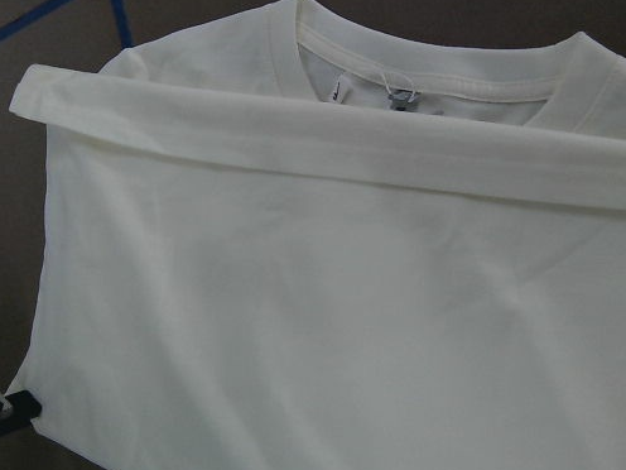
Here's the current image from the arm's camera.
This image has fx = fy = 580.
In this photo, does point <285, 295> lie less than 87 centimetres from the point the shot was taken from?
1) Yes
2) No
1
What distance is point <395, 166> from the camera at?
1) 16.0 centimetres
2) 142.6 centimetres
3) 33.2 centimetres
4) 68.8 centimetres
3
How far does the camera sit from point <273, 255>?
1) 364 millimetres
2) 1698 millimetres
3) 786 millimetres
1
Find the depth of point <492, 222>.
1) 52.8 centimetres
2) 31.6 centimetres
2
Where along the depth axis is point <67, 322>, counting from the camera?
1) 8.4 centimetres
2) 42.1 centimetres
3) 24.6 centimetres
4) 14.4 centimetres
2
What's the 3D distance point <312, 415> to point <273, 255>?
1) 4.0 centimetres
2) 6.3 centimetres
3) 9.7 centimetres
3
